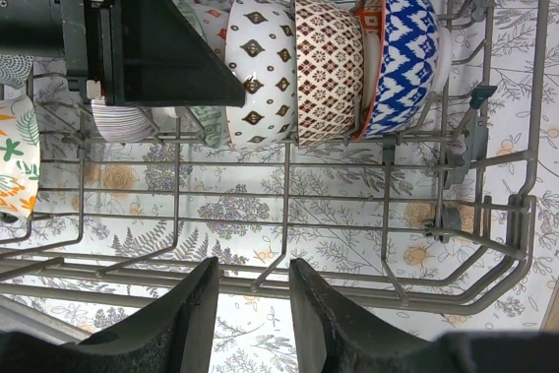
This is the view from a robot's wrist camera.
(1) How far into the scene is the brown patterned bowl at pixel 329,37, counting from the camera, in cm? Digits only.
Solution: 25.0
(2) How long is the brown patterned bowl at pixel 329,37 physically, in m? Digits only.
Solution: 0.092
